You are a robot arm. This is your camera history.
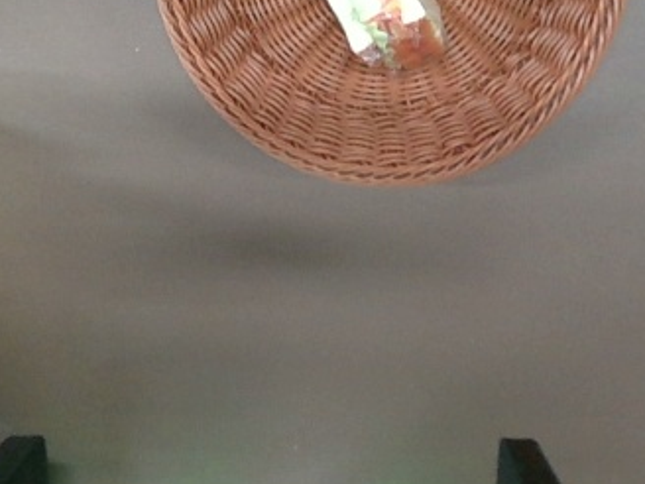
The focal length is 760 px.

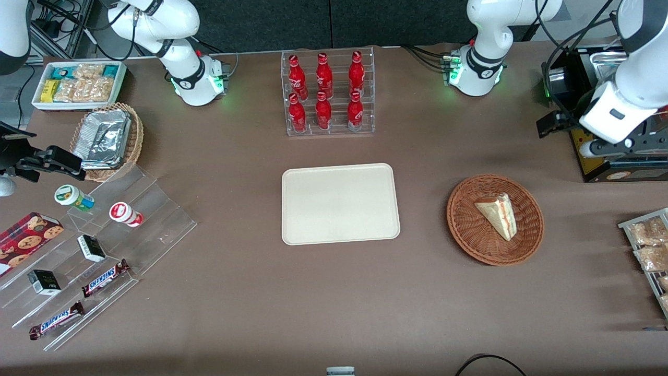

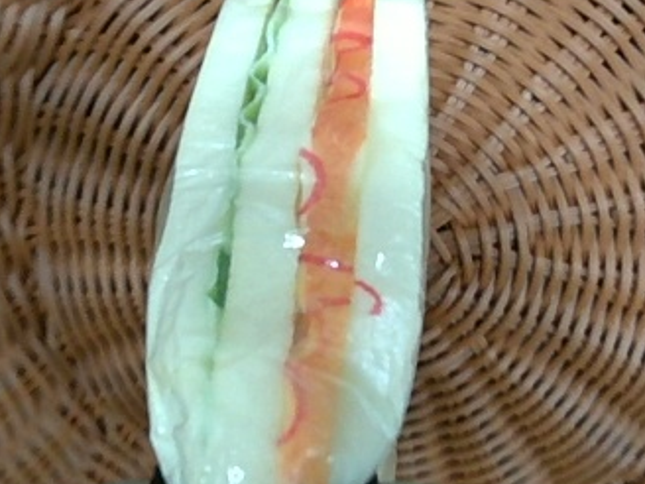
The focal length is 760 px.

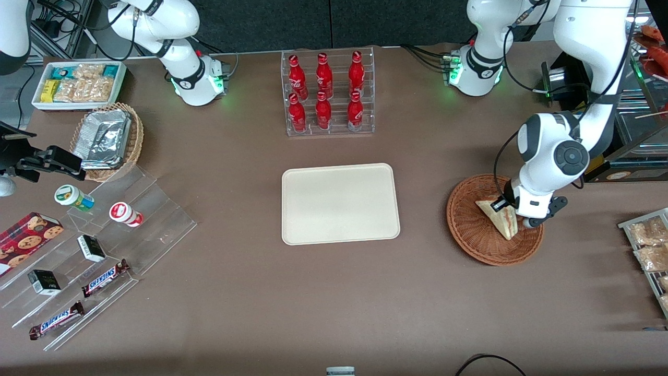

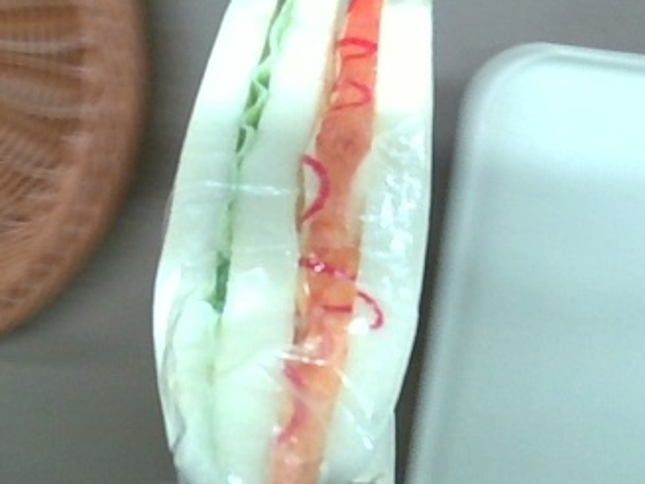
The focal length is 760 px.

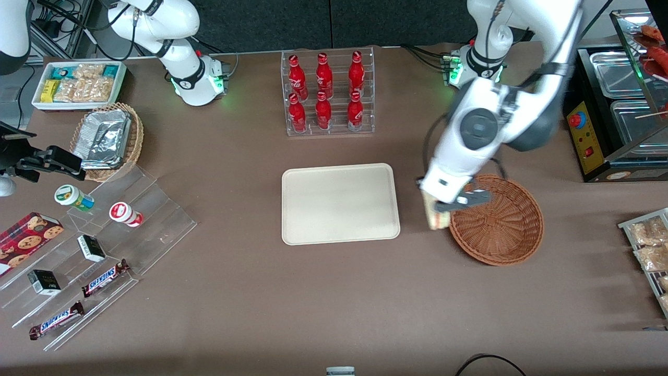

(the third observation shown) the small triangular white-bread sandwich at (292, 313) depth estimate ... 13.8 cm
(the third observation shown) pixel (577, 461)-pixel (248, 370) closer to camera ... pixel (248, 370)
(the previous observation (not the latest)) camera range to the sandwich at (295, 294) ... 13.6 cm
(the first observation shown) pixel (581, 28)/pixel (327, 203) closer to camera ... pixel (581, 28)
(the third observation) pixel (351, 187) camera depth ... 14.8 cm
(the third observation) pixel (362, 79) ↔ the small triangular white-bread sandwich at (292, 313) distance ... 5.4 cm
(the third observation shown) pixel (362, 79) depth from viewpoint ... 16.0 cm
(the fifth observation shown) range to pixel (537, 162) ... 35.7 cm
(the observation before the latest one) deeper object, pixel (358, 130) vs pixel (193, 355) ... pixel (358, 130)
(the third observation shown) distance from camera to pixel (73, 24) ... 21.8 cm
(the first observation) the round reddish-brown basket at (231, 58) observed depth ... 51.5 cm
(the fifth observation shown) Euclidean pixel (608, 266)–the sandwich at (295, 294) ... 27.4 cm
